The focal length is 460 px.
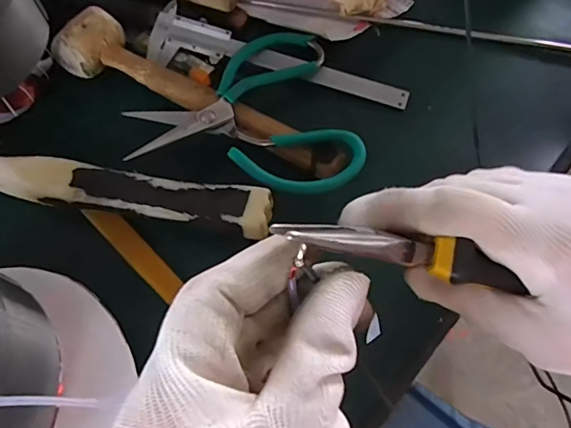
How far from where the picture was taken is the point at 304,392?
0.145m

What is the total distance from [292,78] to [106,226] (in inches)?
7.53

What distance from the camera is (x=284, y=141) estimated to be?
344 millimetres

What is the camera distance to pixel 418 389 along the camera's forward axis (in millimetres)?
510

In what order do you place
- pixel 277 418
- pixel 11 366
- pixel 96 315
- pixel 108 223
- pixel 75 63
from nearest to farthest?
pixel 277 418
pixel 11 366
pixel 96 315
pixel 108 223
pixel 75 63

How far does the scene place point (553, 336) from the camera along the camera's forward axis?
0.179 metres

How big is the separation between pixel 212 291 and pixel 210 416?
0.037 meters

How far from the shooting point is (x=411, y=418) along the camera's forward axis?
0.462 m

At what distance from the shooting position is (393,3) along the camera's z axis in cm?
43.2

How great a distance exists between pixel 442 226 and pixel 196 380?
107 millimetres

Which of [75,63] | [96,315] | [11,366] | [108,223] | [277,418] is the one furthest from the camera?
[75,63]

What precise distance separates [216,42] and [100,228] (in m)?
0.185

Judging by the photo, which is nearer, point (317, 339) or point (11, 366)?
point (317, 339)

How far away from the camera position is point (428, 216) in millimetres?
180

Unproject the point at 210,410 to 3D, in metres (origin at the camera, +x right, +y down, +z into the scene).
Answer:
(-0.022, 0.057, 0.134)

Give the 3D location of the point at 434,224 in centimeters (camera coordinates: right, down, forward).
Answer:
(5.8, 0.4, 18.0)

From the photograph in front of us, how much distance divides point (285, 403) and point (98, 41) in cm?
35.5

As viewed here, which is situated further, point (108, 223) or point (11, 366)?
point (108, 223)

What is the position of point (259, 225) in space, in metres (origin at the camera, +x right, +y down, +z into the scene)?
(-0.018, 0.008, 0.316)

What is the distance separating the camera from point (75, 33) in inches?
14.92

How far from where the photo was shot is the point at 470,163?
372 mm

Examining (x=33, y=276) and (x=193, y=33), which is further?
(x=193, y=33)

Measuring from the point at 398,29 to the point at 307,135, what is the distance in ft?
0.520
